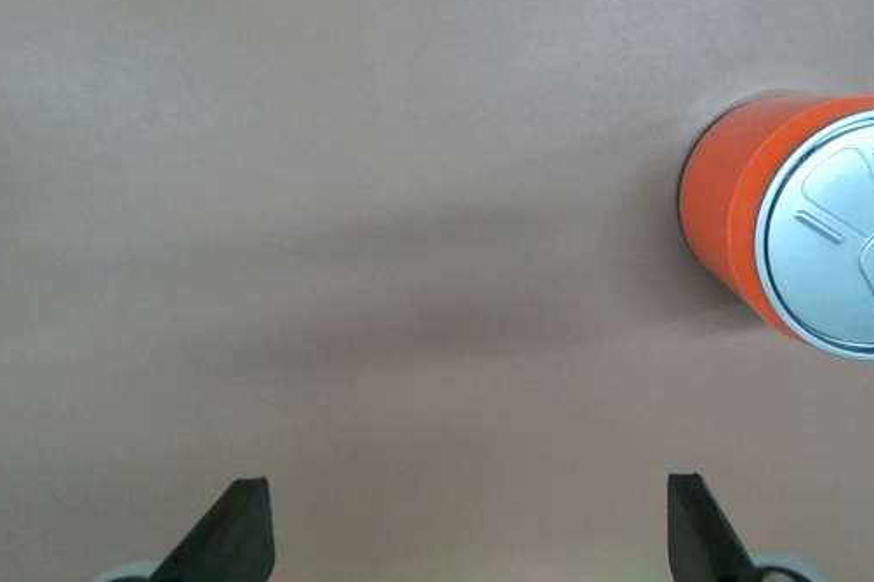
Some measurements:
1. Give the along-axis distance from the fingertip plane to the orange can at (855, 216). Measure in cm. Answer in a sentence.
Ignoring sideways offset, the orange can at (855, 216) is ahead of the fingertips along the gripper's axis by 26.1 cm.
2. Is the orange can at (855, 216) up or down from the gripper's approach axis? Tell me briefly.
Move up.
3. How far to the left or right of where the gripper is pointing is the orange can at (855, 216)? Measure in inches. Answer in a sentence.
Centering the tool tip on the orange can at (855, 216) calls for a sideways translation of 8.9 in to the right.
